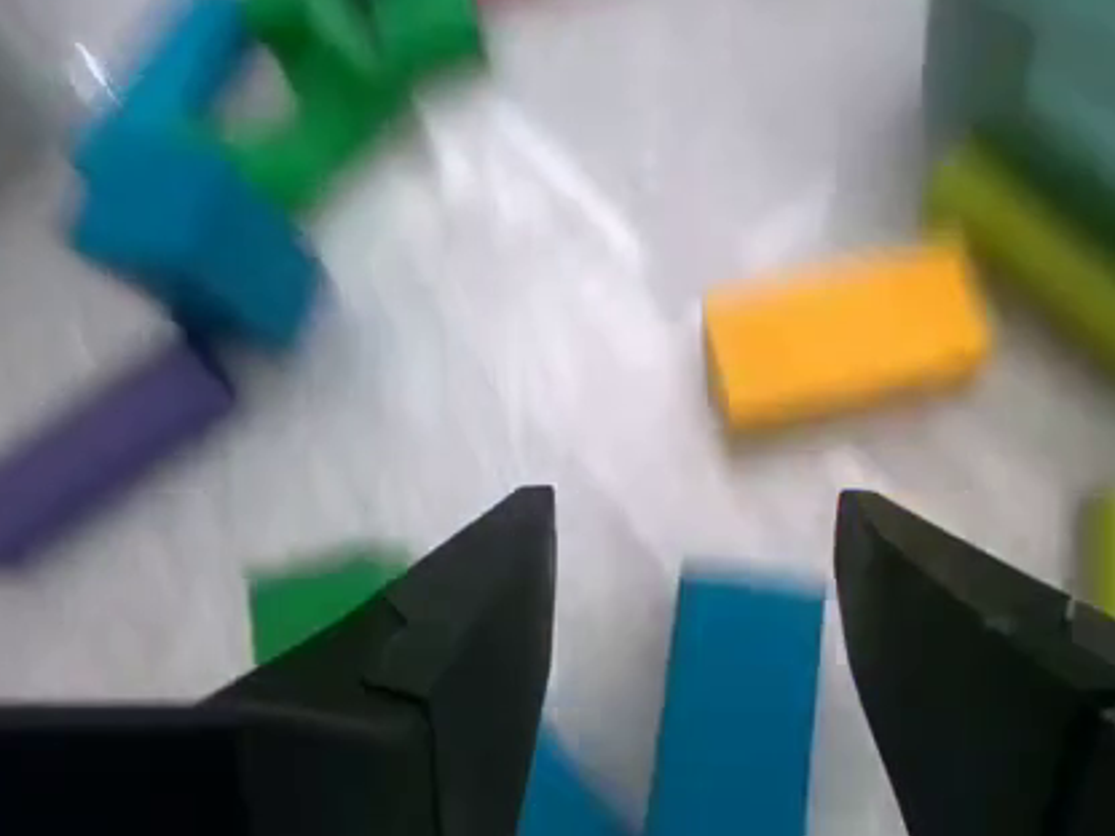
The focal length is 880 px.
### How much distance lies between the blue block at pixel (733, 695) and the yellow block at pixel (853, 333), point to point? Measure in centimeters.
8.1 centimeters.

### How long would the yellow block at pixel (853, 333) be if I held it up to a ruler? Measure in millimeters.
63 millimeters.

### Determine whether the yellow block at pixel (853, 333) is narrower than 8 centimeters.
Yes.

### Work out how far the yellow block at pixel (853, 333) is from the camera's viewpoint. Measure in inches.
7.6 inches.

